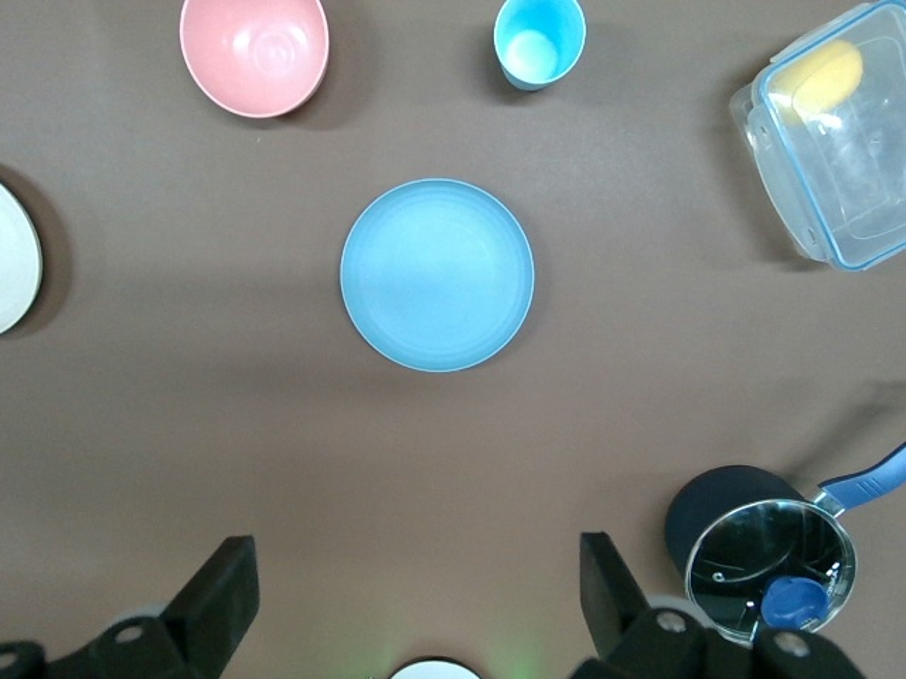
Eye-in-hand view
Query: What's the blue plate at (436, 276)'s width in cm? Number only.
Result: 20
